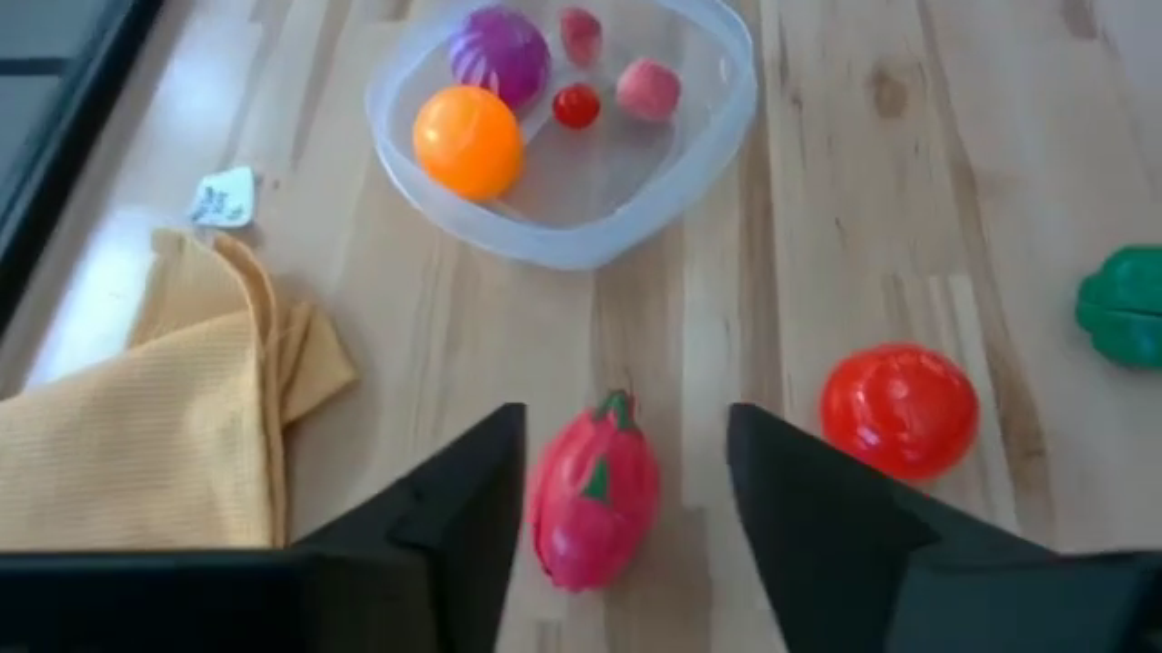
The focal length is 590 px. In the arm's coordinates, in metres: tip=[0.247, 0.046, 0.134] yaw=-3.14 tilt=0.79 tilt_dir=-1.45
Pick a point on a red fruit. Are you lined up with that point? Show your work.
Red fruit: at (594, 479)
Going straight down, the gripper lands at: (651, 514)
Offset right in the image ≈ -0.019 m
Offset up in the image ≈ 0.010 m
Image right, in the arm's axes = (cos(yaw), sin(yaw)) = (cos(-3.14), sin(-3.14)) = (-1.000, -0.002)
Image up, in the arm's axes = (-sin(yaw), cos(yaw)) = (0.002, -1.000)
Move = offset right × image right + offset up × image up = -0.019 × (-1.000, -0.002) + 0.010 × (0.002, -1.000) = (0.019, -0.010) m
Goal = tip + move = (0.247, 0.046) + (0.019, -0.010) = (0.266, 0.036) m
Distance to move = √(0.019² + (-0.010)²) = 0.021 m
Lined up (within 0.02 m)? 0.021 ≥ 0.02, so no
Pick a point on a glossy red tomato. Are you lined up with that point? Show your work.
Glossy red tomato: at (901, 409)
Going straight down, the gripper lands at: (651, 514)
Offset right in the image ≈ 0.092 m
Offset up in the image ≈ 0.035 m
Image right, in the arm's axes = (cos(yaw), sin(yaw)) = (cos(-3.14), sin(-3.14)) = (-1.000, -0.002)
Image up, in the arm's axes = (-sin(yaw), cos(yaw)) = (0.002, -1.000)
Move = offset right × image right + offset up × image up = 0.092 × (-1.000, -0.002) + 0.035 × (0.002, -1.000) = (-0.092, -0.035) m
Goal = tip + move = (0.247, 0.046) + (-0.092, -0.035) = (0.155, 0.011) m
Distance to move = √((-0.092)² + (-0.035)²) = 0.098 m
Lined up (within 0.02 m)? 0.098 ≥ 0.02, so no
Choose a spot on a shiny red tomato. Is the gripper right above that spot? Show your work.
Shiny red tomato: at (574, 102)
Going straight down, the gripper lands at: (651, 514)
Offset right in the image ≈ -0.031 m
Offset up in the image ≈ 0.202 m
Image right, in the arm's axes = (cos(yaw), sin(yaw)) = (cos(-3.14), sin(-3.14)) = (-1.000, -0.002)
Image up, in the arm's axes = (-sin(yaw), cos(yaw)) = (0.002, -1.000)
Move = offset right × image right + offset up × image up = -0.031 × (-1.000, -0.002) + 0.202 × (0.002, -1.000) = (0.031, -0.202) m
Goal = tip + move = (0.247, 0.046) + (0.031, -0.202) = (0.278, -0.156) m
Distance to move = √(0.031² + (-0.202)²) = 0.204 m
Lined up (within 0.02 m)? 0.204 ≥ 0.02, so no
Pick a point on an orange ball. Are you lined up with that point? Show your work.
Orange ball: at (465, 133)
Going straight down, the gripper lands at: (651, 514)
Offset right in the image ≈ -0.079 m
Offset up in the image ≈ 0.170 m
Image right, in the arm's axes = (cos(yaw), sin(yaw)) = (cos(-3.14), sin(-3.14)) = (-1.000, -0.002)
Image up, in the arm's axes = (-sin(yaw), cos(yaw)) = (0.002, -1.000)
Move = offset right × image right + offset up × image up = -0.079 × (-1.000, -0.002) + 0.170 × (0.002, -1.000) = (0.079, -0.170) m
Goal = tip + move = (0.247, 0.046) + (0.079, -0.170) = (0.326, -0.124) m
Distance to move = √(0.079² + (-0.170)²) = 0.187 m
Lined up (within 0.02 m)? 0.187 ≥ 0.02, so no
